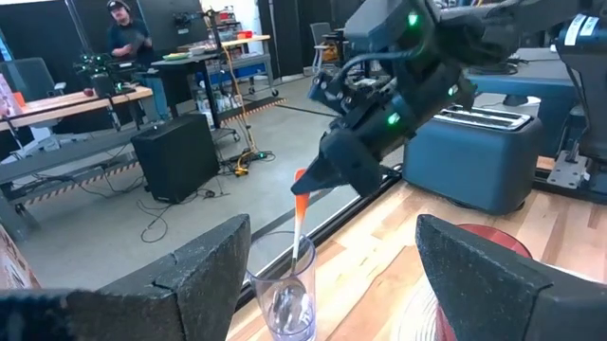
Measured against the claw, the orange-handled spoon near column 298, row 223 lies left.
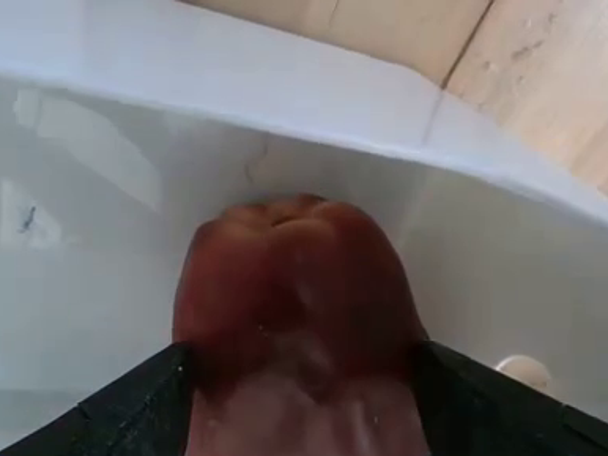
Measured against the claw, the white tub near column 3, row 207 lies left.
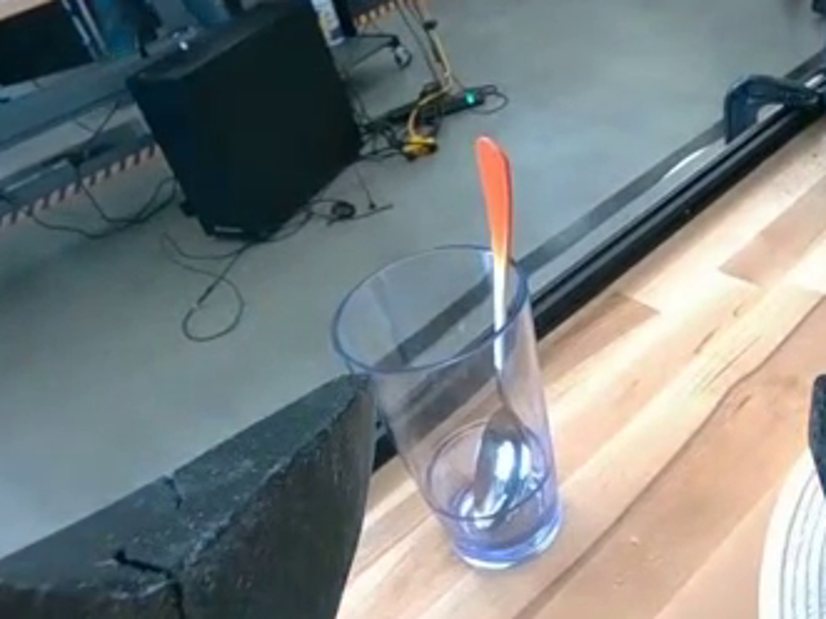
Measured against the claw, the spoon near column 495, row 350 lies left.
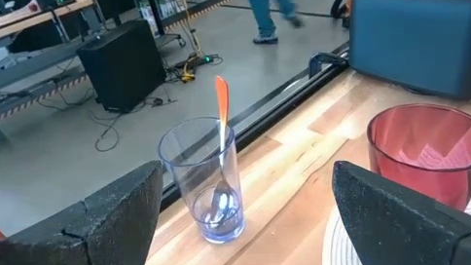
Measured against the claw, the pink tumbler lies right.
